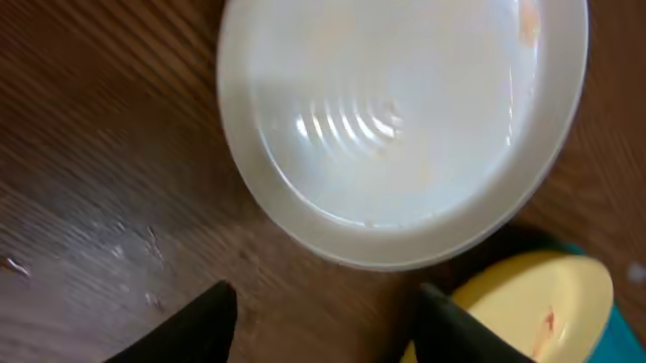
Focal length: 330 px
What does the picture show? A shiny white dish sits on a dark wooden surface, with a pale yellow item and something teal at the lower right and two dark gripper fingers at the bottom edge.
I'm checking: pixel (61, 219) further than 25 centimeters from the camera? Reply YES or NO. NO
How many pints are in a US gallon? 8 pints
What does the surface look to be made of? Dark brown wood
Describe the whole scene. A glossy white dish with light reflecting off its middle rests on a dark brown wood-grain surface. At the lower right is a pale yellow object with a reddish mark, with something teal beside it. Two dark, blurry gripper fingers reach in from the bottom edge.
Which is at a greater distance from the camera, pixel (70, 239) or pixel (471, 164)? Pixel (471, 164)
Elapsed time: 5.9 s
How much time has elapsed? 5.9 s
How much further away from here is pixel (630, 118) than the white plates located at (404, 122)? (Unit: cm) ~5.8 centimeters
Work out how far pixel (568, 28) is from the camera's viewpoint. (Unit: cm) ~18.1 centimeters
